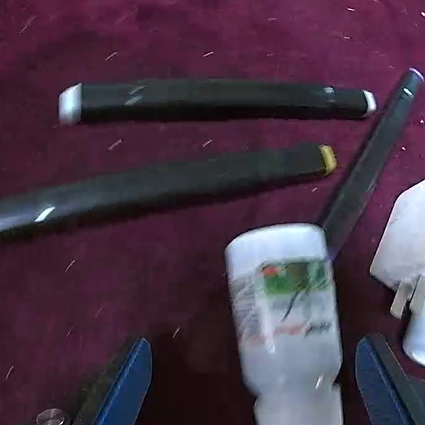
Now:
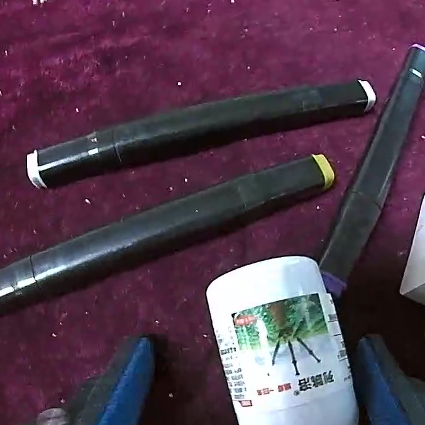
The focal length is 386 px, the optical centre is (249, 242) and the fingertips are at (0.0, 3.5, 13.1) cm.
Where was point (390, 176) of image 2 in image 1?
[377, 176]
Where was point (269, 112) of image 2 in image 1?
[291, 101]
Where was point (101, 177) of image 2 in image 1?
[129, 125]
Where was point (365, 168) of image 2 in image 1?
[359, 166]
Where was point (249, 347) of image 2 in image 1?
[269, 294]
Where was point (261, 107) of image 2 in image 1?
[285, 95]
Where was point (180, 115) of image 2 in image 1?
[213, 86]
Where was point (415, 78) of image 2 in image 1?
[407, 97]
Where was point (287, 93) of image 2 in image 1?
[304, 87]
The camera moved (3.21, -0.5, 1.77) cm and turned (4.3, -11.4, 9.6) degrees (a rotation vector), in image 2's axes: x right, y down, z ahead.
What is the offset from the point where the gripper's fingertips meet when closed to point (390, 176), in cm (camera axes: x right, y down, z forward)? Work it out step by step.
Same point in image 1: (377, 176)
Lens distortion: significant, but it mostly cancels in the depth
Corrected for the turn = (377, 176) rotated by (-4.3, 11.4, -9.6) degrees = (455, 172)
Parallax in x = 455 - 390 = 65 px
Pixels from centre = 455 - 249 = 206 px
Depth = (focal length · move right - pixels from centre · move ahead) / parallax = (386 · 3.21 - 206 · 1.77) / 65 = (1239.06 - 364.62) / 65 = 874.44 / 65 = 13.5 cm
Right of the camera ≈ 5.2 cm
Down from the camera ≈ -2.5 cm
From the fingertips = (right, down, depth) - fingertips = (5.2, -2.5, 13.5) - (0.0, 3.5, 13.1) = (5.2, -6.0, 0.4) cm
Between the fingers? no
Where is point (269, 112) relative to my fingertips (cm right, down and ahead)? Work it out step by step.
Same point in image 1: (291, 101)
Lens distortion: small
Corrected for the turn = (291, 101) rotated by (-4.3, 11.4, -9.6) degrees = (347, 117)
Parallax in x = 347 - 269 = 78 px
Pixels from centre = 347 - 249 = 98 px
Depth = (focal length · move right - pixels from centre · move ahead) / parallax = (386 · 3.21 - 98 · 1.77) / 78 = (1239.06 - 173.46) / 78 = 1065.6 / 78 = 13.7 cm
Right of the camera ≈ 0.7 cm
Down from the camera ≈ -4.8 cm
From the fingertips = (right, down, depth) - fingertips = (0.7, -4.8, 13.7) - (0.0, 3.5, 13.1) = (0.7, -8.3, 0.6) cm
Between the fingers? no
